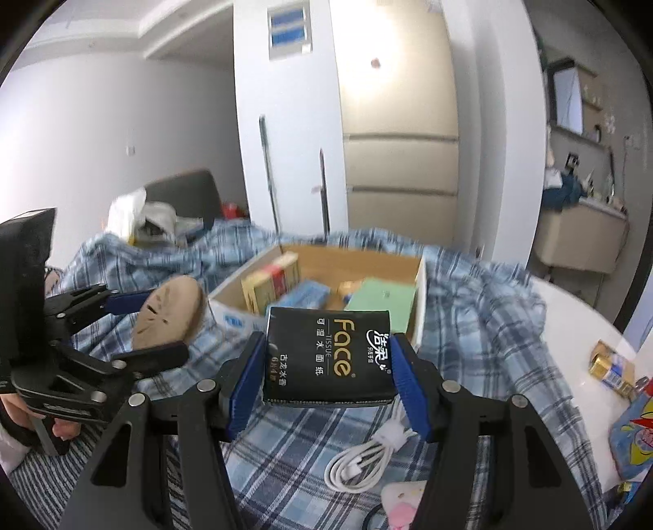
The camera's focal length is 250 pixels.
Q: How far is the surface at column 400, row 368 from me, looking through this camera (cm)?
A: about 9.5 cm
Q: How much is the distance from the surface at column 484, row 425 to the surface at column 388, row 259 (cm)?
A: about 31.8 cm
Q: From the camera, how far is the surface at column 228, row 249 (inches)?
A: about 18.3 in
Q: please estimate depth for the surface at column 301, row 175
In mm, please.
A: about 1673 mm
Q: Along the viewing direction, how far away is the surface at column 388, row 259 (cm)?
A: about 36.4 cm
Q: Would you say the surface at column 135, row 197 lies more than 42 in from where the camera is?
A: no
